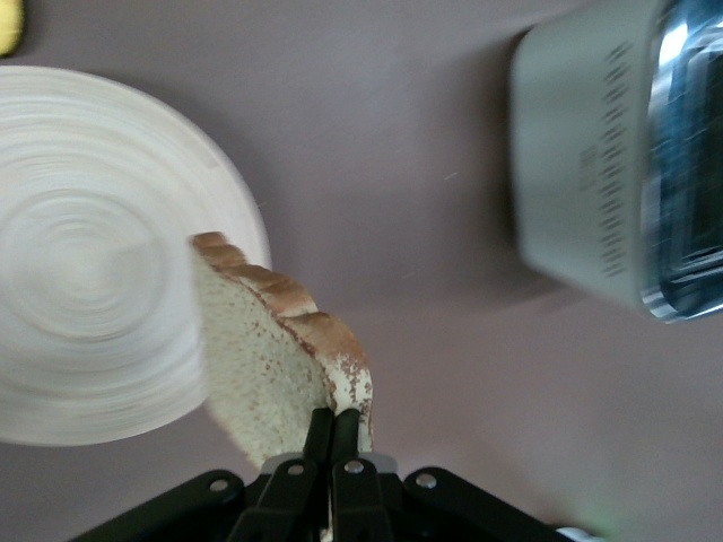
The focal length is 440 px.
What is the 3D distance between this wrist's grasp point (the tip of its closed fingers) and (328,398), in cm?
2.3

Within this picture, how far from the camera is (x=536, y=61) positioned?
37.8 cm

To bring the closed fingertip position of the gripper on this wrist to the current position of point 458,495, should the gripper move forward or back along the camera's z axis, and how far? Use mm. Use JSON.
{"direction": "back", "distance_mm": 61}

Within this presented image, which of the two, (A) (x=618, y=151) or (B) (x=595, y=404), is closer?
(A) (x=618, y=151)

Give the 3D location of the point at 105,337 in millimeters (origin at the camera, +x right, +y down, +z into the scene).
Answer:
(-232, 58, 389)

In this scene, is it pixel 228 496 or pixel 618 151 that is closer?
pixel 228 496

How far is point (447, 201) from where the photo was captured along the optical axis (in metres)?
0.447

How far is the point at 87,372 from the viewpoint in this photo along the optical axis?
1.297ft

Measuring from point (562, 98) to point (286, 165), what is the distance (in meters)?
0.240

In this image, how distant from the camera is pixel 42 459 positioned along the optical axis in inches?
16.15

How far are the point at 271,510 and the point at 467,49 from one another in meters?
0.427

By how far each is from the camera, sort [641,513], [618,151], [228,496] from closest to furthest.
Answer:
[228,496]
[618,151]
[641,513]

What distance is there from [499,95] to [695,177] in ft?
0.644

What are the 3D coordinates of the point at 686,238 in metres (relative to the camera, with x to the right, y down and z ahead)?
(0.231, -0.024, 0.310)

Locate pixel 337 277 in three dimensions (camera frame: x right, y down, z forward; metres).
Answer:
(-0.027, 0.004, 0.438)

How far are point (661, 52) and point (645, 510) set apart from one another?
0.704 metres

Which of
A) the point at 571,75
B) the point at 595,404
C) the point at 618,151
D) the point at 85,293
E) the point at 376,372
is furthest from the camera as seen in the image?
the point at 595,404

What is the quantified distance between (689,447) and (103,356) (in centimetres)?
80.8

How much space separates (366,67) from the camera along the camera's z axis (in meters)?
0.391

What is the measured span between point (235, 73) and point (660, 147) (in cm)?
32.4

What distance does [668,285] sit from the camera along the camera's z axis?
316 mm

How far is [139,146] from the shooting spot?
333 mm

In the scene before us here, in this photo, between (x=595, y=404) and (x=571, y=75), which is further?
(x=595, y=404)

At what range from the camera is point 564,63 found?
344 mm

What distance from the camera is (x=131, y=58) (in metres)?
0.343

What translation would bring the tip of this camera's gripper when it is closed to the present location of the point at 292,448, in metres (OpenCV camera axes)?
(-0.017, 0.009, 0.005)

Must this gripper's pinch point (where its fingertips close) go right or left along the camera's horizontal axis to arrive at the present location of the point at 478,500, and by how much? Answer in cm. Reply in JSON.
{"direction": "right", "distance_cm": 3.7}
